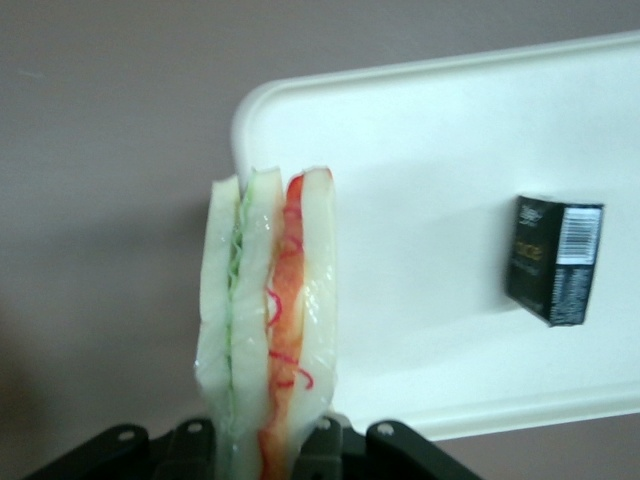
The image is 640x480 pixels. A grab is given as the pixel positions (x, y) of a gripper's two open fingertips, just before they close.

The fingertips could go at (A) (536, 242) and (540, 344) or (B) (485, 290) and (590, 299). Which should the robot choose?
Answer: B

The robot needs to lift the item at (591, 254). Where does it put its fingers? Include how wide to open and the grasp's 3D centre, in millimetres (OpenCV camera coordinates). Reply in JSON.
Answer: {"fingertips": [[517, 319], [546, 183]], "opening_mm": 90, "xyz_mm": [134, 6, 247]}

